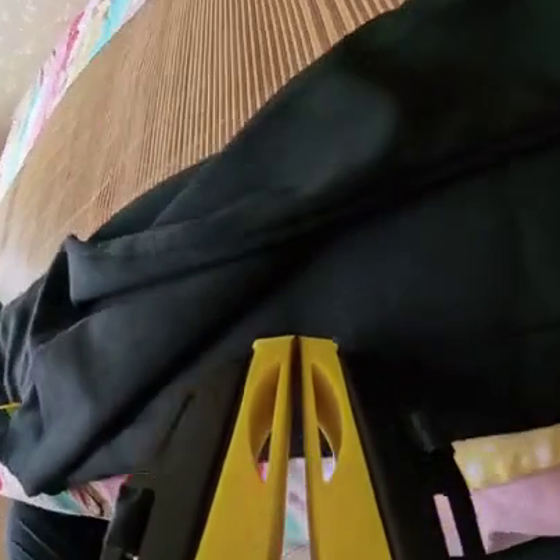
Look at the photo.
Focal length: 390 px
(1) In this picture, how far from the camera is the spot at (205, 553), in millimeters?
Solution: Maybe 55 millimeters.
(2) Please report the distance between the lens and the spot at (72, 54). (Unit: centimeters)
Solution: 95.2 centimeters or so.
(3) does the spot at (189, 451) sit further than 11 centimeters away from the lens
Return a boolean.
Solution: False
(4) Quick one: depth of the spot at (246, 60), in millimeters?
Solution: It's roughly 311 millimeters from the lens.
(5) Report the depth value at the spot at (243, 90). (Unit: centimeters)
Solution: It's roughly 30.0 centimeters from the lens.
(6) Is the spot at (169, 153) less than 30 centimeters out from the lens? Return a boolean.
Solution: False
